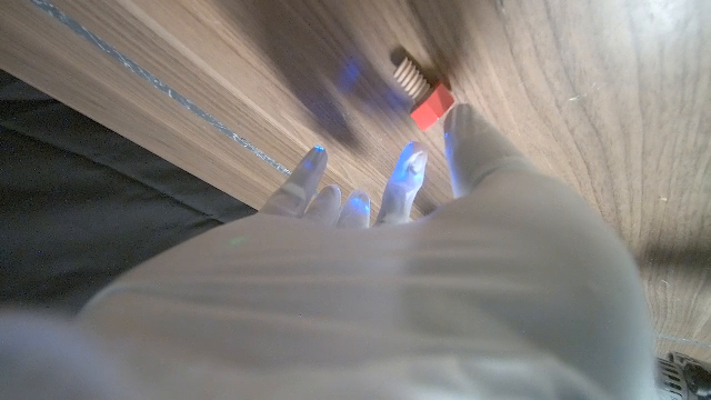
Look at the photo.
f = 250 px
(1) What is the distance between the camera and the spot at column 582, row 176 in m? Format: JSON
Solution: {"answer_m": 0.17}
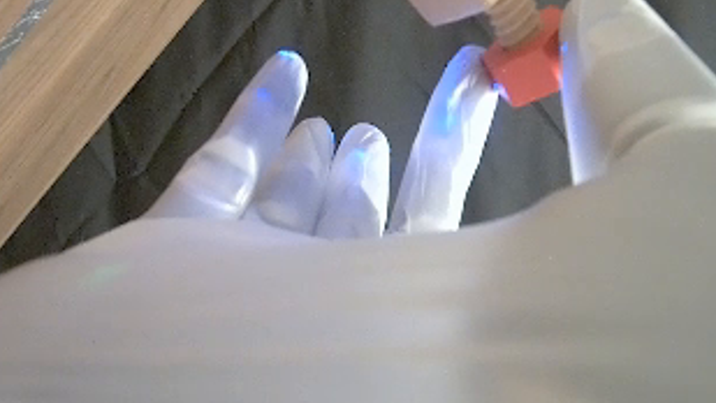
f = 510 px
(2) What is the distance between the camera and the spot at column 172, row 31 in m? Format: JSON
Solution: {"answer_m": 0.53}
